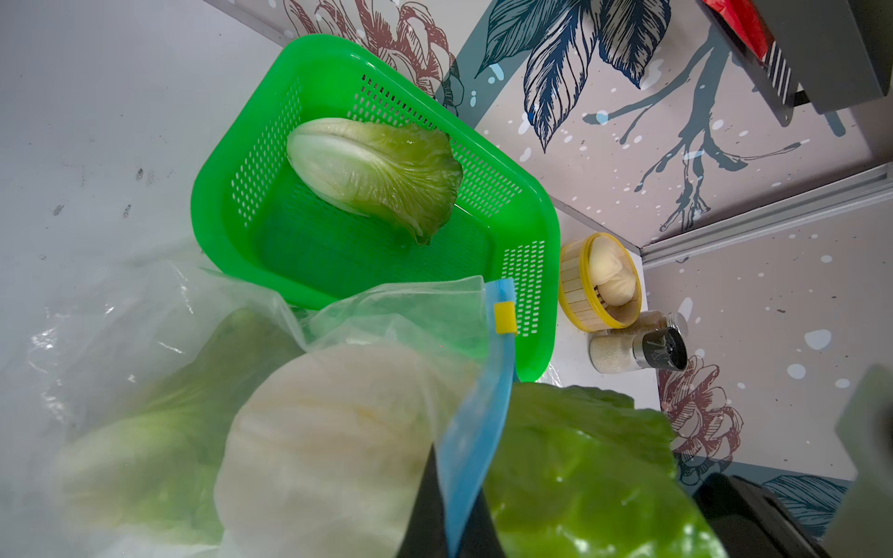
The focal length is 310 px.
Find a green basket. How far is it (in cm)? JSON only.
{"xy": [208, 203], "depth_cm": 22.6}
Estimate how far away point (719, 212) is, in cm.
69.8
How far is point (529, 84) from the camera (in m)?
0.477
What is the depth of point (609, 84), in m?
0.469
